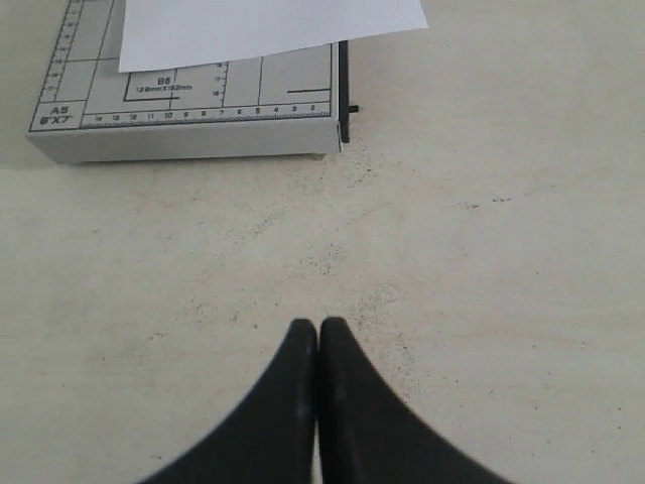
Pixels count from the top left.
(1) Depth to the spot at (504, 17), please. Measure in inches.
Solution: 12.9
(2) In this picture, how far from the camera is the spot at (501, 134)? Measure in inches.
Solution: 11.4
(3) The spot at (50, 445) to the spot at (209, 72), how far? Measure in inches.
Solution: 8.4
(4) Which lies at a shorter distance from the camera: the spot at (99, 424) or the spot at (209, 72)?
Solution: spot at (99, 424)
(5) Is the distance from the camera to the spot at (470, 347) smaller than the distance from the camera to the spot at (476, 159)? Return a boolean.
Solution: True
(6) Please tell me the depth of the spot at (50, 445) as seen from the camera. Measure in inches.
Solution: 9.8
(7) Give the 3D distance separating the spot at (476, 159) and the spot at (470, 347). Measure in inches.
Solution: 4.2
